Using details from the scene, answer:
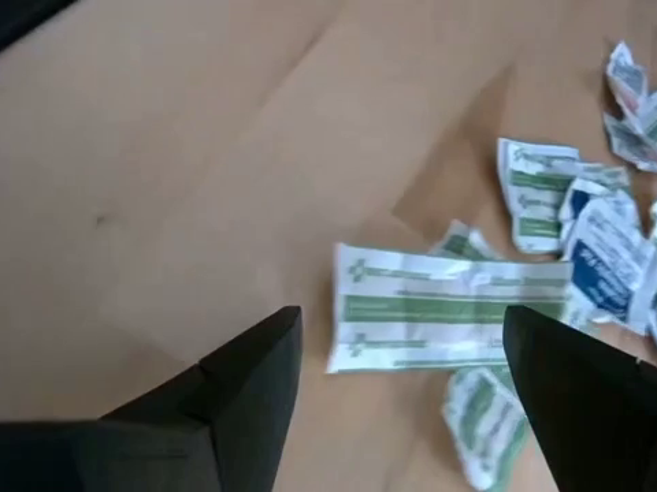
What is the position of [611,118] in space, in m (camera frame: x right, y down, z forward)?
(0.152, -0.069, 0.225)

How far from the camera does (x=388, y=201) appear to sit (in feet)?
0.478

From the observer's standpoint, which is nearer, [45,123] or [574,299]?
[45,123]

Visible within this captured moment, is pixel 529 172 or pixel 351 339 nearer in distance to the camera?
pixel 351 339

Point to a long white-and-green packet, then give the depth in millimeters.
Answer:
(449, 308), 140 millimeters

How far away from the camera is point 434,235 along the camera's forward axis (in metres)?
0.151

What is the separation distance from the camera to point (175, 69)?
0.127 m

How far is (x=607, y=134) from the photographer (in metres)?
0.221

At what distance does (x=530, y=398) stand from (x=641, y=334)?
5.03 inches

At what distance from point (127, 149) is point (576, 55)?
235 millimetres

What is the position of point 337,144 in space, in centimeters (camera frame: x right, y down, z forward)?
(0.3, -3.3, 14.4)

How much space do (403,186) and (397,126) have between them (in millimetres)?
23

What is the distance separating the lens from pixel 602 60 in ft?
0.800

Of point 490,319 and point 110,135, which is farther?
point 490,319

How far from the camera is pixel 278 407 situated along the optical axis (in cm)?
8.7

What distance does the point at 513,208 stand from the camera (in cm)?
16.7

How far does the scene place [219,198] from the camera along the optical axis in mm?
121

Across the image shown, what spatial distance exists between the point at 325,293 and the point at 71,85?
0.082 metres
